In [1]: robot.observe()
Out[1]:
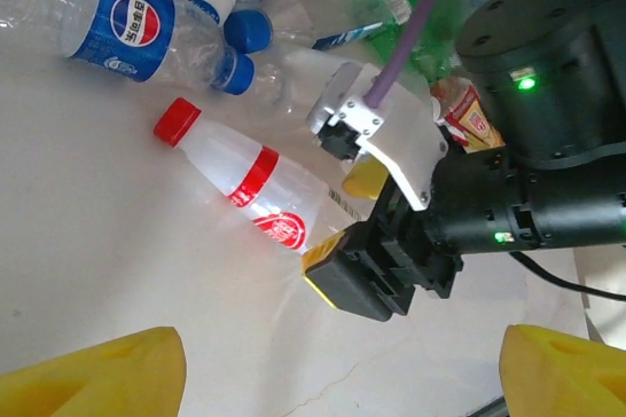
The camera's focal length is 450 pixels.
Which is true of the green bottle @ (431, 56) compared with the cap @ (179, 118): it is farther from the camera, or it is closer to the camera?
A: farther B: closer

A

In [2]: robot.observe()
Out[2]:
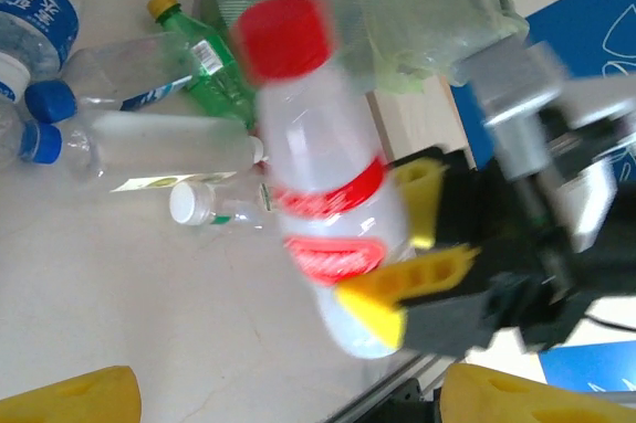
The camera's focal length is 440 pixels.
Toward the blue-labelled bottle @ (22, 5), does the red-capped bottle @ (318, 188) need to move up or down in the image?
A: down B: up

B

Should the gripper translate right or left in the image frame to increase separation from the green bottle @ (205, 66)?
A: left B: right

B

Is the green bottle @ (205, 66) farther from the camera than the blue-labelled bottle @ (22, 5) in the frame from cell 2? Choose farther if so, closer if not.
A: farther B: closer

A

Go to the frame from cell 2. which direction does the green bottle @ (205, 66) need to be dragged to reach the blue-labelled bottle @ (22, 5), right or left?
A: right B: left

B

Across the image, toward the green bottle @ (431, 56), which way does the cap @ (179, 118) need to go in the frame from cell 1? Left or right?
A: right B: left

A

